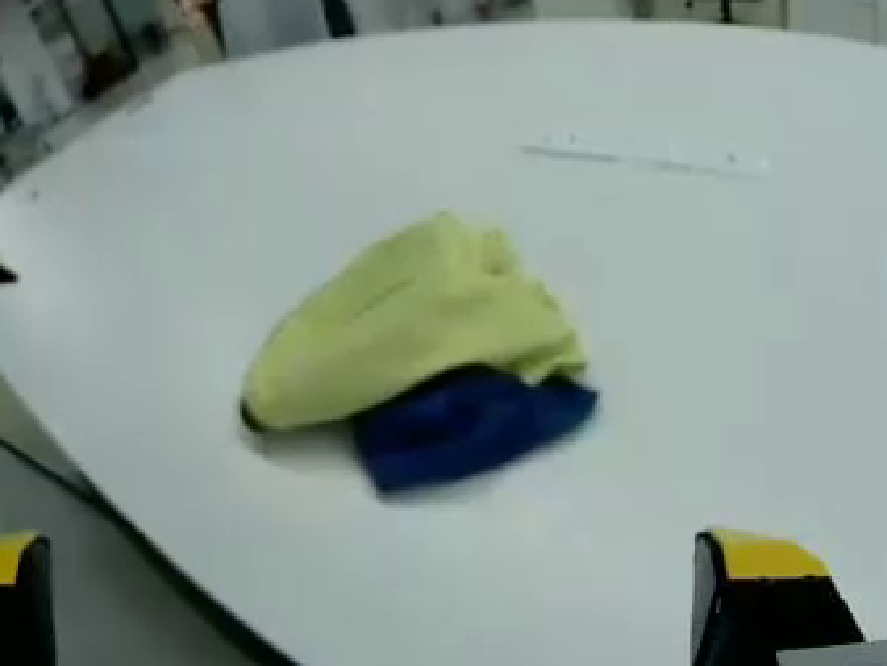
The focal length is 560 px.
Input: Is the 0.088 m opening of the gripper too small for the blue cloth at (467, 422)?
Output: no
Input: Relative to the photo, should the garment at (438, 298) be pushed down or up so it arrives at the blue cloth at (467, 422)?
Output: down
